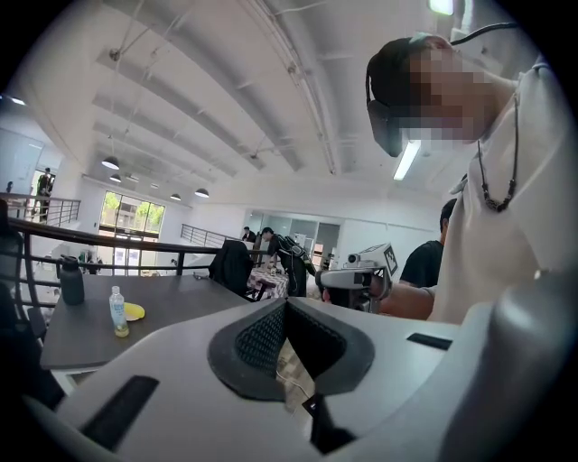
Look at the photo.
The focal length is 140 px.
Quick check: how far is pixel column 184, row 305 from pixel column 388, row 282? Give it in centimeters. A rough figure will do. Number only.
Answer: 85
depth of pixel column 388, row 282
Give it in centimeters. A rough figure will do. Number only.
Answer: 23
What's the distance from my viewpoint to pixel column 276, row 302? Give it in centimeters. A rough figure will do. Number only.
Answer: 10
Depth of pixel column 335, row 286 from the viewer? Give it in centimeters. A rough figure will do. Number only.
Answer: 22
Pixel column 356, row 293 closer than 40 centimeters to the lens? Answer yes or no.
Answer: Yes.
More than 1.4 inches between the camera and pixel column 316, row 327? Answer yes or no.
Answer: Yes.
